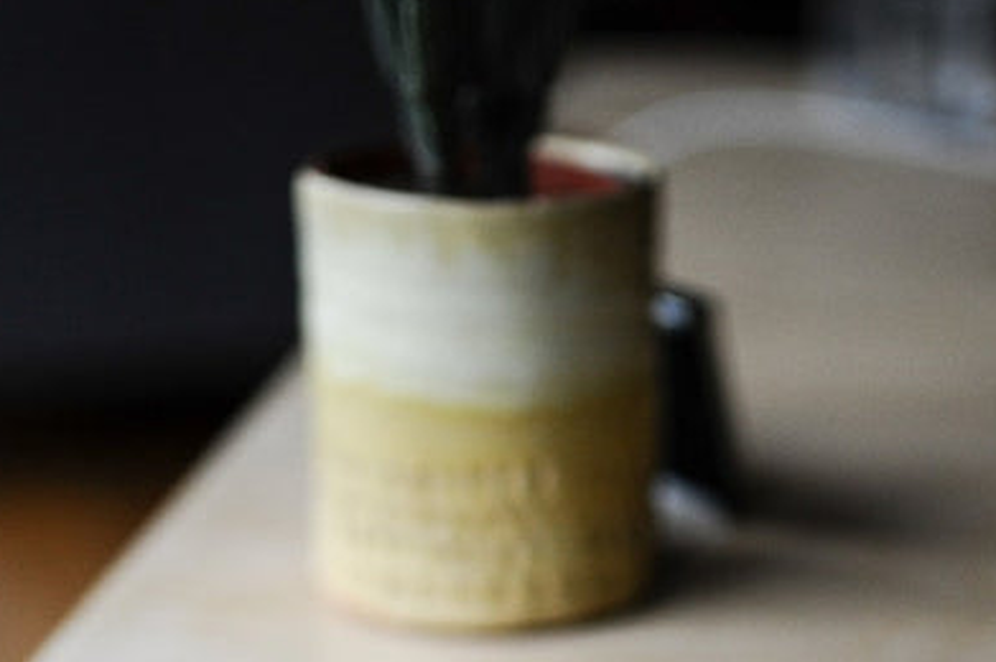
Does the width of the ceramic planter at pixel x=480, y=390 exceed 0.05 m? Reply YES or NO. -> YES
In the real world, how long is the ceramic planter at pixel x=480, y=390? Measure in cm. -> 12.1 cm
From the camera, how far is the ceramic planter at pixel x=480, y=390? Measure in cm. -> 76.7 cm
